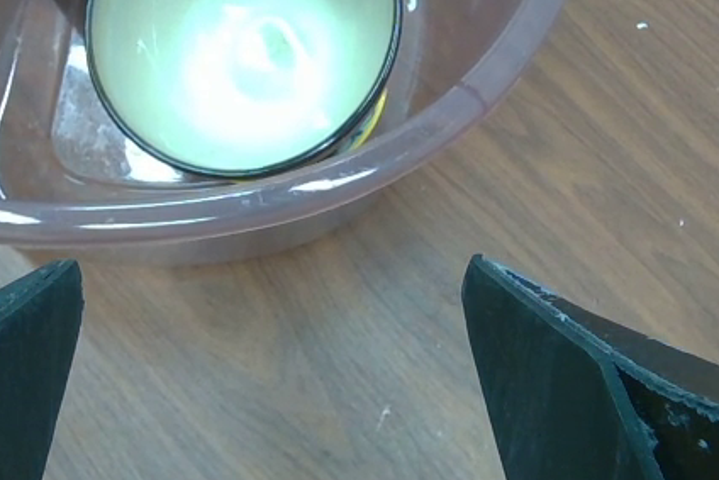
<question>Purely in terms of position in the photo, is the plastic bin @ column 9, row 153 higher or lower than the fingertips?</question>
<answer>higher</answer>
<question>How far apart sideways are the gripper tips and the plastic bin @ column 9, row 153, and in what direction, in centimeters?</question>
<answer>16 centimeters to the left</answer>
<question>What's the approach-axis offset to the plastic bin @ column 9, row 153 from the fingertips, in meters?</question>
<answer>0.19 meters</answer>
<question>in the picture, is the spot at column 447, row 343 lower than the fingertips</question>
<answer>yes</answer>
